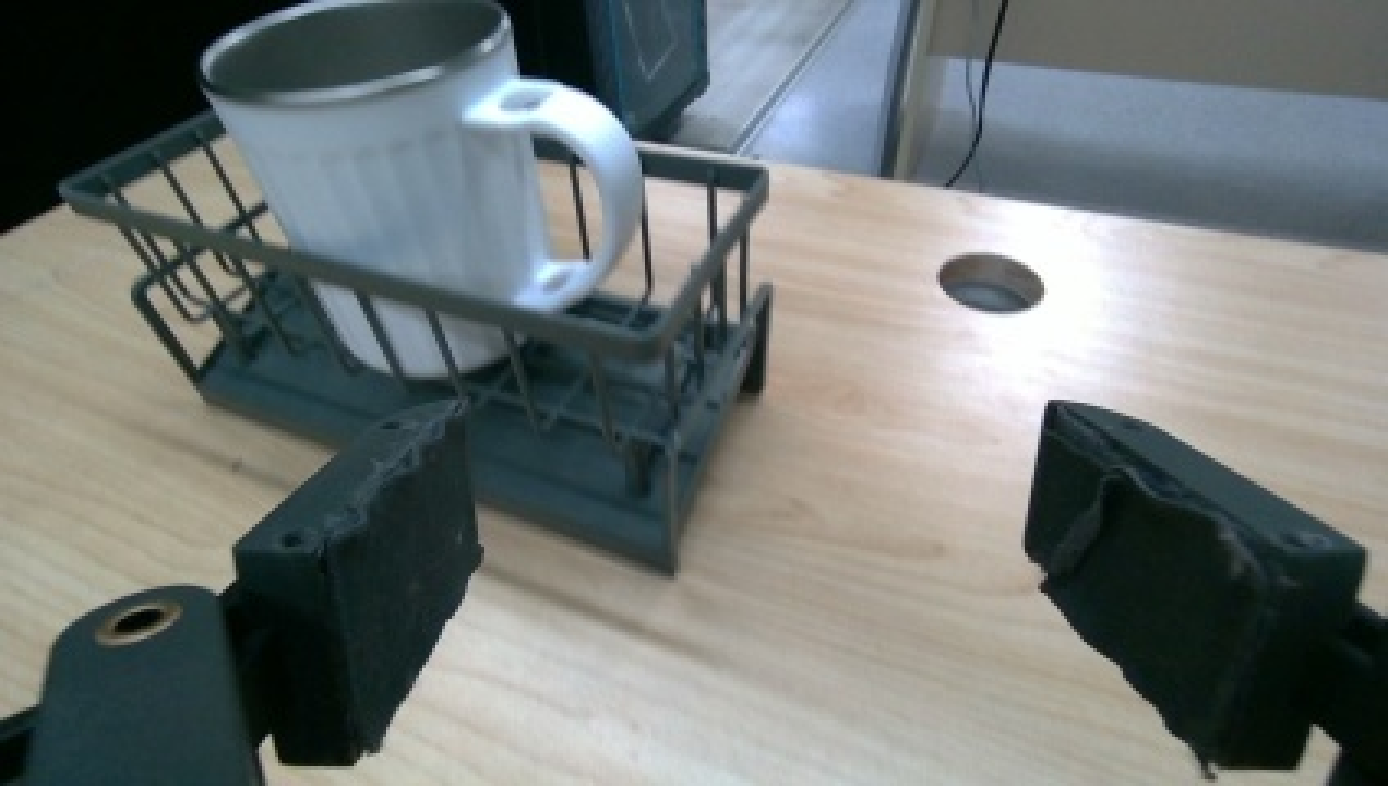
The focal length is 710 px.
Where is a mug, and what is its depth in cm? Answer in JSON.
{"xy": [378, 106], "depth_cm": 17.7}
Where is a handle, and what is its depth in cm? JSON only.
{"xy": [541, 106], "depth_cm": 19.4}
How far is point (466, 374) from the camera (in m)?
0.265
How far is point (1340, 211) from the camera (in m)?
1.645
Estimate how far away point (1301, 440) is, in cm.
27.1
